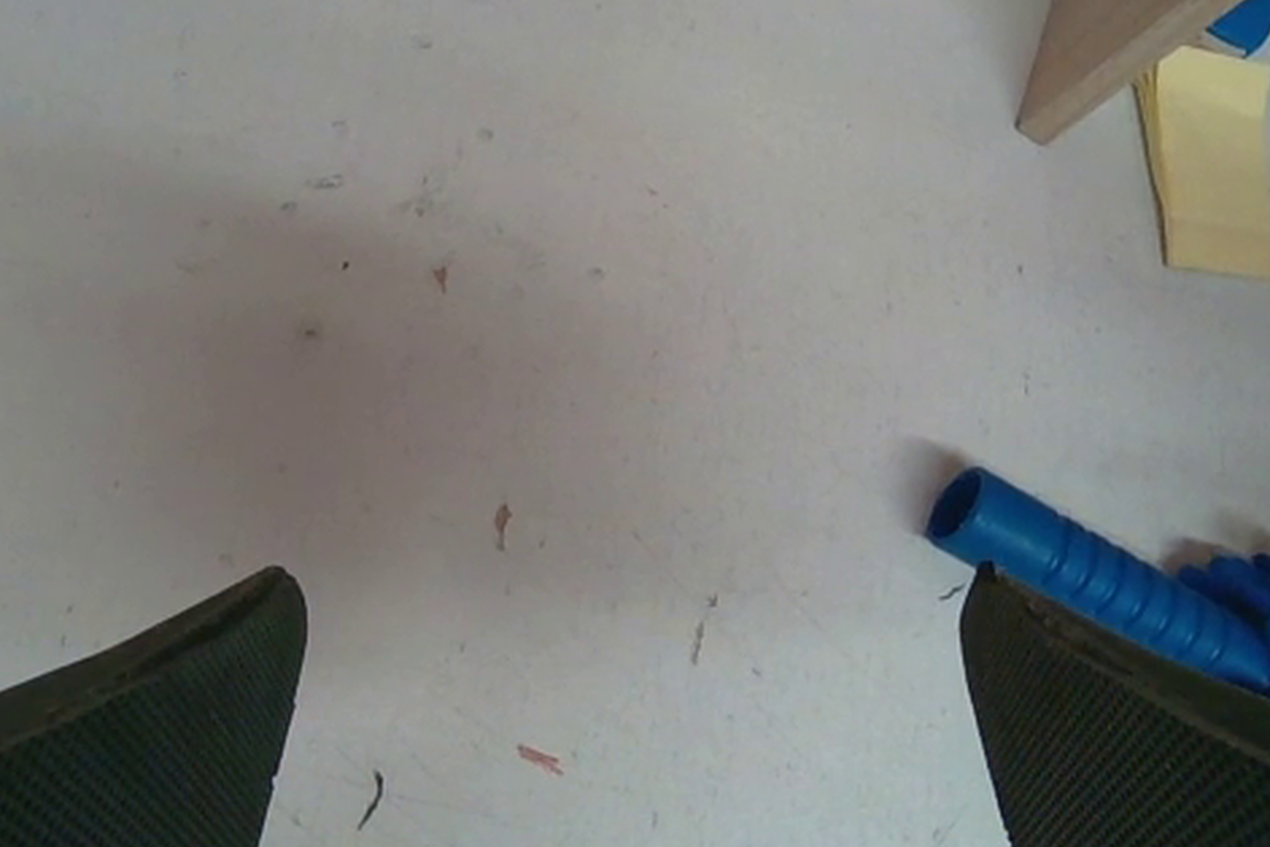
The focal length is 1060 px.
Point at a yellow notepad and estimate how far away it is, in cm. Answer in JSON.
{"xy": [1201, 101], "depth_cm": 35.1}
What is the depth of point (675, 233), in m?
0.284
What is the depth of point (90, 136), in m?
0.240
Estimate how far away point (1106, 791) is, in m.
0.104
